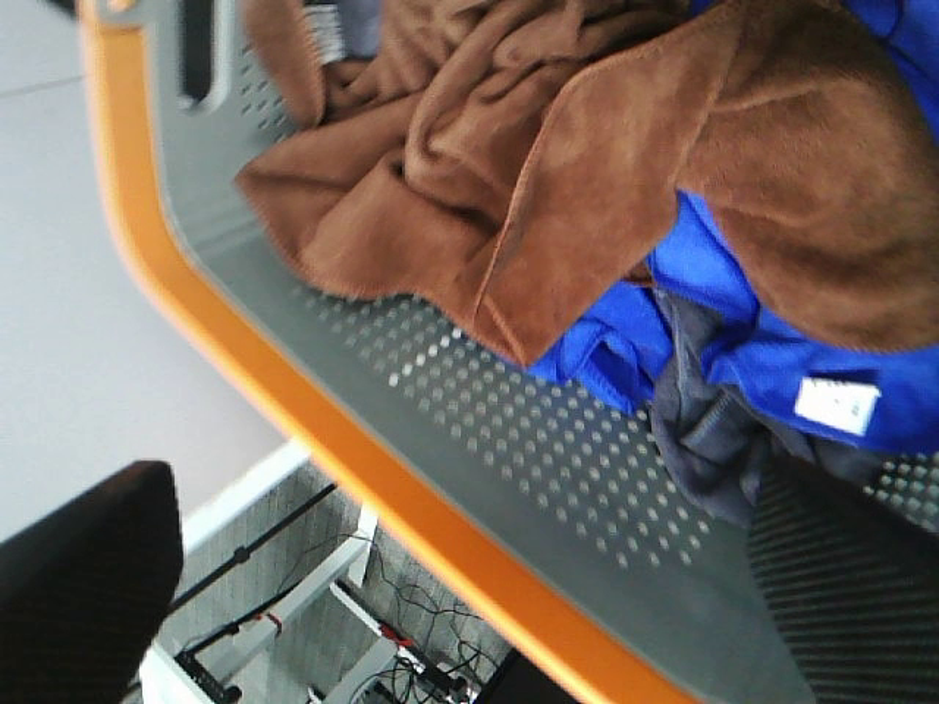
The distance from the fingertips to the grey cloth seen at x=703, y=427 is 10.0 in.
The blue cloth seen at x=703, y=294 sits 9.2 in from the gripper's fingertips.
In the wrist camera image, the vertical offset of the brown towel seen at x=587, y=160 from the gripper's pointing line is 1.1 in up.
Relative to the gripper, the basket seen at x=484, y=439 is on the right.
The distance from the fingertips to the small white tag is 9.0 in.
